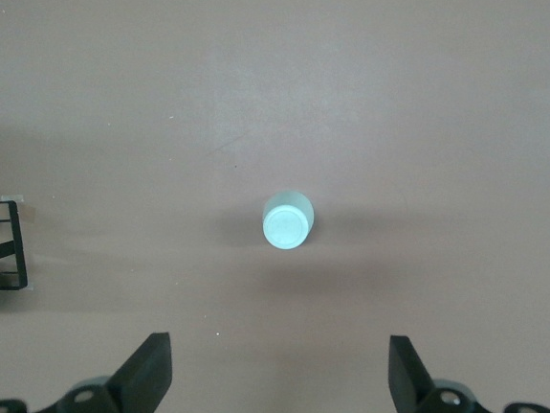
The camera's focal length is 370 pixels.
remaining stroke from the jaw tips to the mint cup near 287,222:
29 centimetres
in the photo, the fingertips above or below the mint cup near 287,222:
below
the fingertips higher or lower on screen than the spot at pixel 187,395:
higher
